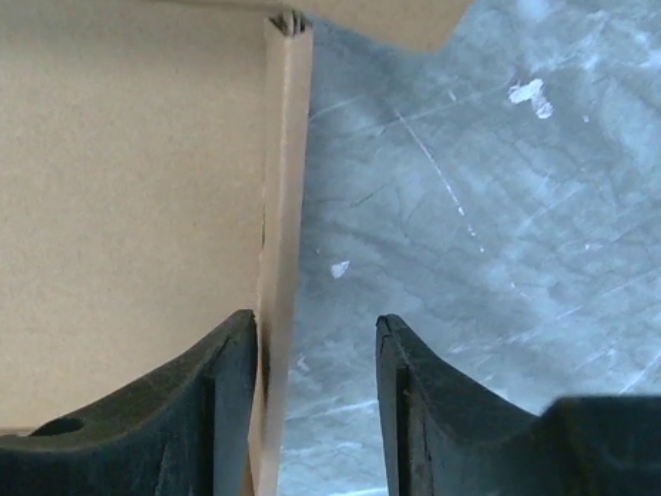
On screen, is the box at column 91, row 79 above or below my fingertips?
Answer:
above
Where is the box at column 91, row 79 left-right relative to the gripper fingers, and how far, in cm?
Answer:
5.3 cm left
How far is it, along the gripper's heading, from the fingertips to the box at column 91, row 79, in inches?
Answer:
about 1.2 in
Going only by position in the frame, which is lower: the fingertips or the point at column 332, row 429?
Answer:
the point at column 332, row 429
